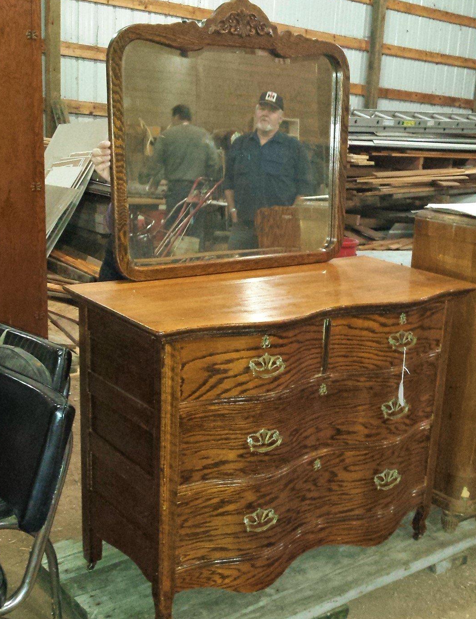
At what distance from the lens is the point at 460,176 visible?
7.28 meters

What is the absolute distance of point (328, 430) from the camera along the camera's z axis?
2.28 metres

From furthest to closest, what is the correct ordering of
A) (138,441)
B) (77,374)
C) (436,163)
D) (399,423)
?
(436,163) → (77,374) → (399,423) → (138,441)

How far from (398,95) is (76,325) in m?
5.92

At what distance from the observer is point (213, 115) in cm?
230

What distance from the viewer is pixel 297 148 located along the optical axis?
8.29ft

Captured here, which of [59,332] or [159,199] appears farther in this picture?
[59,332]

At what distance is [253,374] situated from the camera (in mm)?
1997

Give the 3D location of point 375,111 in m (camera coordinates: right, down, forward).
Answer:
(1.53, -2.22, 7.95)

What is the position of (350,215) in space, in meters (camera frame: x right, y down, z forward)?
(1.11, -0.93, 7.02)

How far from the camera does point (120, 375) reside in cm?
206

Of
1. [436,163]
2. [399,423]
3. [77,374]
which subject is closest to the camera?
[399,423]

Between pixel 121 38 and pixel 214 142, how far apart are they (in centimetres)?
44

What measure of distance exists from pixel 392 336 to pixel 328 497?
0.58m

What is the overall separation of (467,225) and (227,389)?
1180 mm

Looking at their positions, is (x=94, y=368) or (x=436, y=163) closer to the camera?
(x=94, y=368)

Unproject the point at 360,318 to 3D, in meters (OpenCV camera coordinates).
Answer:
(0.38, 0.03, 2.22)

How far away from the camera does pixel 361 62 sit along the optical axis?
889cm

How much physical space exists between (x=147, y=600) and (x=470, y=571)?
50.2 inches

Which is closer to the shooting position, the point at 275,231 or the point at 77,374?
the point at 275,231

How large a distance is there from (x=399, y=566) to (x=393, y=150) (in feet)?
17.5

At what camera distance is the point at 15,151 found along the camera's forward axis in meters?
3.73

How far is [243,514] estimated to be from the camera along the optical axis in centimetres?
209
